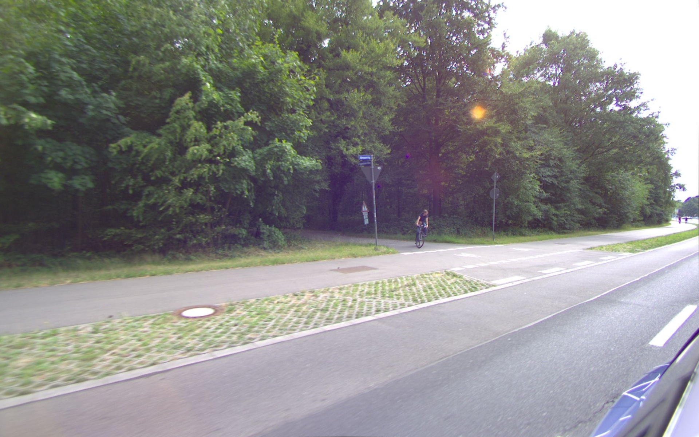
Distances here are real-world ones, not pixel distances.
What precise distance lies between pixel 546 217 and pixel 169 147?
26615 mm

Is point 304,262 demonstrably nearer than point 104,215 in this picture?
Yes

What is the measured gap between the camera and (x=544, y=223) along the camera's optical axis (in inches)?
1210

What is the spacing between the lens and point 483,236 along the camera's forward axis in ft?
71.2

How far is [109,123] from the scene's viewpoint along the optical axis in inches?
369

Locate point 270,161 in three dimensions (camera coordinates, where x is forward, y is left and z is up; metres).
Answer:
(11.57, 2.37, 1.63)

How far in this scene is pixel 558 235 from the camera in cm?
2442

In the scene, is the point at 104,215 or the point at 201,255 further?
the point at 104,215

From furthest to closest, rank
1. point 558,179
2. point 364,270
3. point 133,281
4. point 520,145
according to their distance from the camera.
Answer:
point 558,179, point 520,145, point 364,270, point 133,281

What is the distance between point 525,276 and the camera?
30.1ft

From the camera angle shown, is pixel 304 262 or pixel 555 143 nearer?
pixel 304 262

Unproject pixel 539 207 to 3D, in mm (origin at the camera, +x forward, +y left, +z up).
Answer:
(24793, -13338, 444)

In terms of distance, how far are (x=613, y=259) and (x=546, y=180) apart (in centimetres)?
1564

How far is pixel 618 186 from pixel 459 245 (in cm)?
3220

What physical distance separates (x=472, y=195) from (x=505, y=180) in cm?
317

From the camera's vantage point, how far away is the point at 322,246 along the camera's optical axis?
14182mm

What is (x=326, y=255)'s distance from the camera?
11602mm

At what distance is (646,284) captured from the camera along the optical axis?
26.3 feet

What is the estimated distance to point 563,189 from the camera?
28.1m

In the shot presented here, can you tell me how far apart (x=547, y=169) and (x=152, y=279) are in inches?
1064

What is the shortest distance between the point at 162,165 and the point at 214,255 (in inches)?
122

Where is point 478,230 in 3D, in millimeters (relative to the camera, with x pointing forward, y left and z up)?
(22214, -8228, -952)

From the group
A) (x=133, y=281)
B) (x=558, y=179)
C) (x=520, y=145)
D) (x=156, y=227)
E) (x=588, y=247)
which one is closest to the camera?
(x=133, y=281)
